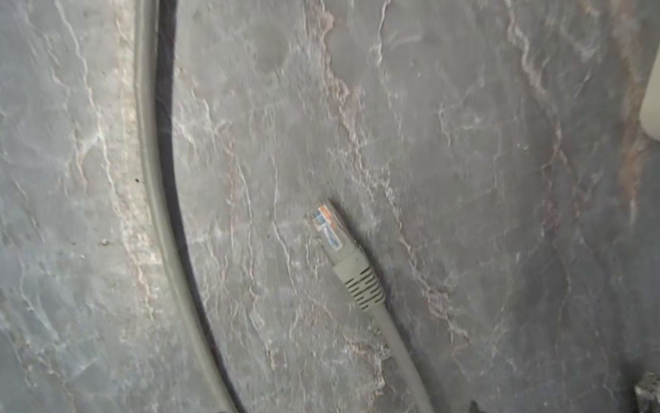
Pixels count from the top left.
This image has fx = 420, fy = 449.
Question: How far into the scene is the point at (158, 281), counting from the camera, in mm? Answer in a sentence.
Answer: The depth of the point at (158, 281) is 169 millimeters.

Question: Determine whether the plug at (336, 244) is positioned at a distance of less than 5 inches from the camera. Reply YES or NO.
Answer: NO

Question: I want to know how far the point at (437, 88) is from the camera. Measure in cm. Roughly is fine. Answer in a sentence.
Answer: Looking through the camera, the point at (437, 88) is about 15 centimeters away.

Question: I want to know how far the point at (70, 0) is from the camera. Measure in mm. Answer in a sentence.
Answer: Looking through the camera, the point at (70, 0) is about 146 millimeters away.

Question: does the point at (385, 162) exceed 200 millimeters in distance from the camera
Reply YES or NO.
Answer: NO

